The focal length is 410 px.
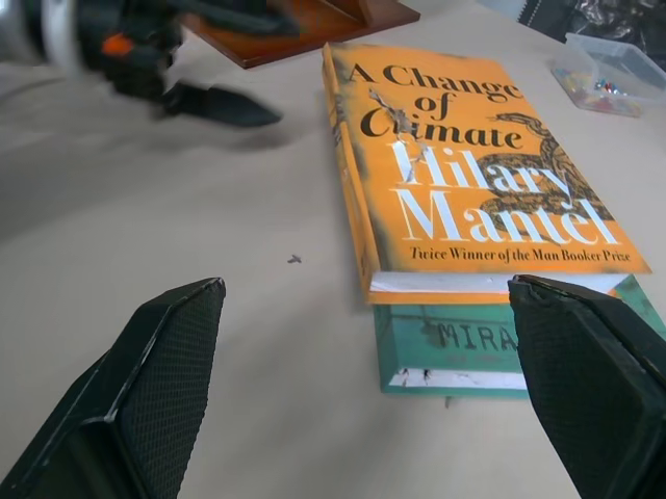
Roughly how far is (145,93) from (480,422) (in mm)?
280

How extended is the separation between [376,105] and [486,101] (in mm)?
91

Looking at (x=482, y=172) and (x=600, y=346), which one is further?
(x=482, y=172)

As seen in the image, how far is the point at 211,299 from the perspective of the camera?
95mm

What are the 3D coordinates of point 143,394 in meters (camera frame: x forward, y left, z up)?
(0.062, 0.028, -0.022)

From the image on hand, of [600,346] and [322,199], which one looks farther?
[322,199]

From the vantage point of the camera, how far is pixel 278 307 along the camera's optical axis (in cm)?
23.0

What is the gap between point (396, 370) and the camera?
7.64 inches

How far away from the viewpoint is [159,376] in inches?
2.64

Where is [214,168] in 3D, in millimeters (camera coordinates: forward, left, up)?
(293, 82, 57)

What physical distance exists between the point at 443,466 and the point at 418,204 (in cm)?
13.1

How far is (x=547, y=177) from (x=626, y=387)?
23.2 cm

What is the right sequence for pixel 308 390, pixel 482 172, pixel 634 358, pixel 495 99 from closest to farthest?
pixel 634 358, pixel 308 390, pixel 482 172, pixel 495 99

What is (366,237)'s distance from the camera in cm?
20.5

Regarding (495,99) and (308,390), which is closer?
(308,390)

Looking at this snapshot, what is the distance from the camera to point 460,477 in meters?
0.186

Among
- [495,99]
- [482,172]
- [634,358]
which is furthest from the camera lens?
[495,99]

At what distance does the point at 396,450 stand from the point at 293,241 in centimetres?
13.5

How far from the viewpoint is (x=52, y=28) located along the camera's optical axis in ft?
0.722

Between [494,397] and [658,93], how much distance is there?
482 mm

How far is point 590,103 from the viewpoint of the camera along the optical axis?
1.503ft

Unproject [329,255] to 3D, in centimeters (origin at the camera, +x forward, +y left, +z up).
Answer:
(26.1, 0.0, -0.4)

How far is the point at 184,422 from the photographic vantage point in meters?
0.076
